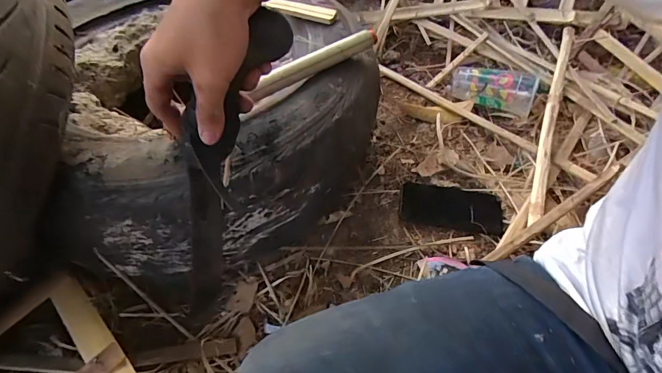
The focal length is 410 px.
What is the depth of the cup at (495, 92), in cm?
79.8
